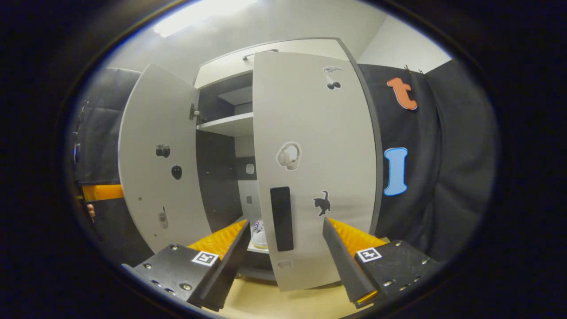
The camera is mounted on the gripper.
**Question:** Please report the distance between the lens and the tall pale-grey shoe cabinet at (231, 126). In m, please. Number only.
**Answer:** 0.433

**Question:** The point at (340, 125) and the point at (237, 241): which is further from the camera?
**Answer:** point at (340, 125)

**Question:** Need depth of the point at (194, 193) from the camera. In m, please. Number only.
**Answer:** 0.347

**Question:** Is the point at (354, 182) set back farther from the camera than the point at (389, 235)?
**Answer:** No

**Question:** How far is the point at (373, 161) to the tall pale-grey shoe cabinet at (231, 126)? In m, please. Number only.
**Answer:** 0.430

**Question:** What depth does the camera see the point at (372, 194) at? In m, please. Number only.
**Answer:** 0.262

**Question:** What is the distance between the camera and the point at (373, 161)? In m, please. Number only.
**Answer:** 0.262

